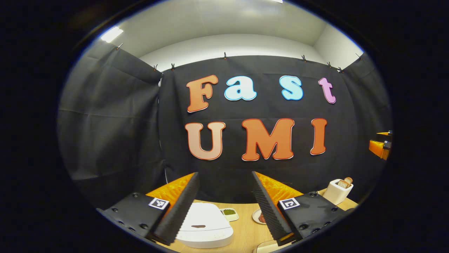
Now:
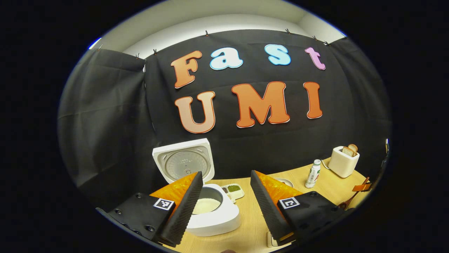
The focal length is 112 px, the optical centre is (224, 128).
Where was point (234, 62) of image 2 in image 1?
[248, 93]
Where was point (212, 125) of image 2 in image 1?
[218, 154]
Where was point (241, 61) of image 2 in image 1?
[255, 93]
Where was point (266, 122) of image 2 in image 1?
[270, 157]
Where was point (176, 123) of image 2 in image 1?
[184, 146]
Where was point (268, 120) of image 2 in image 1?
[273, 156]
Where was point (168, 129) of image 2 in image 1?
[175, 149]
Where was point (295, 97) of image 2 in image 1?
[302, 134]
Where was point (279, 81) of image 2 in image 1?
[288, 118]
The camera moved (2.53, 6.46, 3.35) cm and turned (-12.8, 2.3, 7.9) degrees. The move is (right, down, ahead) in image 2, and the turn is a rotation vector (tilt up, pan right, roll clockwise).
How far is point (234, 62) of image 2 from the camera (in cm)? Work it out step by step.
In image 1: (248, 93)
Lens distortion: too large to triangulate
Depth by eye ≈ 66.5 cm
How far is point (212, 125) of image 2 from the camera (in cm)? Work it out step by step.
In image 1: (218, 154)
Lens distortion: small
Without the rotation = (218, 154) rotated by (12.8, -2.3, -7.9) degrees = (216, 129)
Parallax in x = 216 − 212 = 4 px, too small to triangulate
Depth by eye ≈ 78.2 cm
